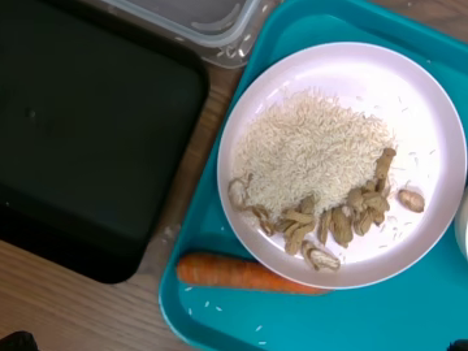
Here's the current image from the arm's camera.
Which would take less wrapping paper to cover completely, the rice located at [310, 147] or the plate located at [359, 73]?
the rice

Which direction, right or left, would a camera pan that heads away from the rice?
left

If the two vertical halves of the frame changed places, would the part of the plate located at [359, 73] be found to the right of the centre line?
no

